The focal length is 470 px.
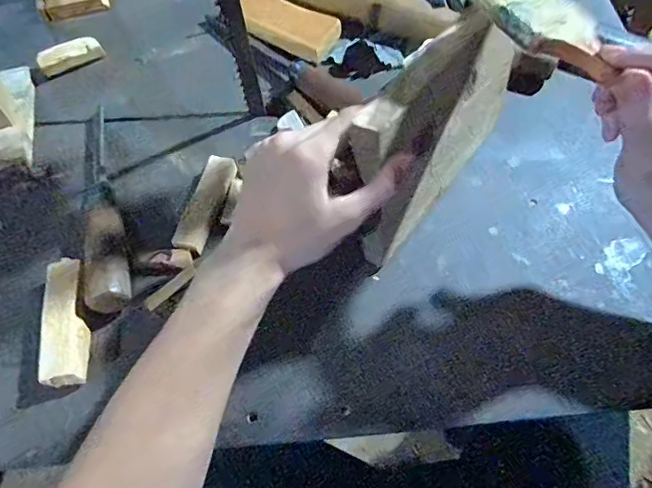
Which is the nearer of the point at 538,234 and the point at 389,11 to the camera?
the point at 538,234

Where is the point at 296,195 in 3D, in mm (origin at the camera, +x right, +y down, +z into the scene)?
(-19, -31, 304)

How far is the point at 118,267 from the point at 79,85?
242 mm

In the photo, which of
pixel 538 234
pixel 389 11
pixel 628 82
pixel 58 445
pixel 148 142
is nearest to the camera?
pixel 628 82

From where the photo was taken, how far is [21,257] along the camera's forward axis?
41.6 centimetres

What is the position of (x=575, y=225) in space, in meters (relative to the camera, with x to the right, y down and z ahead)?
(0.232, -0.017, 0.427)

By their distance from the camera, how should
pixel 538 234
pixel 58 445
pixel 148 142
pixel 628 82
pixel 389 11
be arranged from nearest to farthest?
pixel 628 82 → pixel 58 445 → pixel 538 234 → pixel 148 142 → pixel 389 11

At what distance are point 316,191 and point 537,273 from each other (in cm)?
22.7

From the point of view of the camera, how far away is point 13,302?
1.300 feet

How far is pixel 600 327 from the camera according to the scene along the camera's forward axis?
0.385 meters

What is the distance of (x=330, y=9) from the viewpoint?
0.553 meters

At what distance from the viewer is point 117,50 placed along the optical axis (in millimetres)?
535

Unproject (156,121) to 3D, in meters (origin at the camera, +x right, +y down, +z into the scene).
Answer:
(-0.172, -0.124, 0.488)

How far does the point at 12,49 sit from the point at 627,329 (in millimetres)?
811

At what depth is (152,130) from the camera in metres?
0.481

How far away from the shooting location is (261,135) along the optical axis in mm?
478

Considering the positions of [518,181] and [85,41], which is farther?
[85,41]

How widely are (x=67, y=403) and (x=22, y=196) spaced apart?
7.91 inches

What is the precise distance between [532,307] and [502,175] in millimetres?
137

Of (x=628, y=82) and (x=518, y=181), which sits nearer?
(x=628, y=82)

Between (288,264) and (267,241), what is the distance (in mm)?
21

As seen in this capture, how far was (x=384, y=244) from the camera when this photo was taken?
399 millimetres

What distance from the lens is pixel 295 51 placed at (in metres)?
0.520
